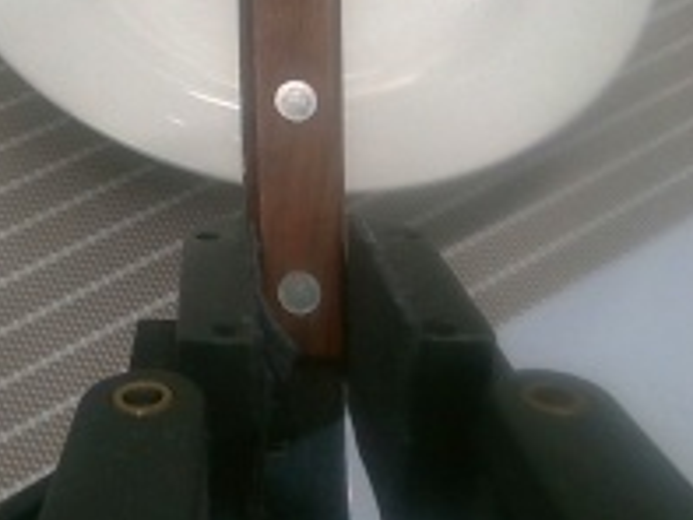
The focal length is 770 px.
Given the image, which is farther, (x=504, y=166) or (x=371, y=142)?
(x=504, y=166)

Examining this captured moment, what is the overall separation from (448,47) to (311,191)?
0.477 ft

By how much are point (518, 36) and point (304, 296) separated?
0.503 feet

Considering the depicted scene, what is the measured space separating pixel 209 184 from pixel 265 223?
12.1 centimetres

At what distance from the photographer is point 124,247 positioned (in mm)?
205

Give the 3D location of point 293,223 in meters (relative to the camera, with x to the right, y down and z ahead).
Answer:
(-0.007, -0.005, 0.102)

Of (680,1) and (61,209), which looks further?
(680,1)

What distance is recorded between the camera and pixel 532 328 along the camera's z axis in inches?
8.88

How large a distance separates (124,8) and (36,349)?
0.10 metres

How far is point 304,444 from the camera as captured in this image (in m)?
0.10

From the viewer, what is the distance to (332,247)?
0.10 metres

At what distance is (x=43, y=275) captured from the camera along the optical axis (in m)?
0.20

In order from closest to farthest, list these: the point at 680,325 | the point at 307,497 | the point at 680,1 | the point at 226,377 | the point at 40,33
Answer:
1. the point at 226,377
2. the point at 307,497
3. the point at 40,33
4. the point at 680,325
5. the point at 680,1

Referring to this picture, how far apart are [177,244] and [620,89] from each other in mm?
153

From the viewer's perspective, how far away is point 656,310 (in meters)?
0.24

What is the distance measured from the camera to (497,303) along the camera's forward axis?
0.740 ft

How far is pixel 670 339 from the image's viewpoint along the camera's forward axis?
23.5 centimetres

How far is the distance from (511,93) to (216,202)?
8.6cm

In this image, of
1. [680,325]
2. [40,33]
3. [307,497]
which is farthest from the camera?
[680,325]

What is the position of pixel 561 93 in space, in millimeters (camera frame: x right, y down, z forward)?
(56, -44, 216)

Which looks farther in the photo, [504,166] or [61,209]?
[504,166]

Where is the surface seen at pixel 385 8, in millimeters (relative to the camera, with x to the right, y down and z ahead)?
(11, -78, 244)

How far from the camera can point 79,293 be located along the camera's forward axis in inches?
7.77
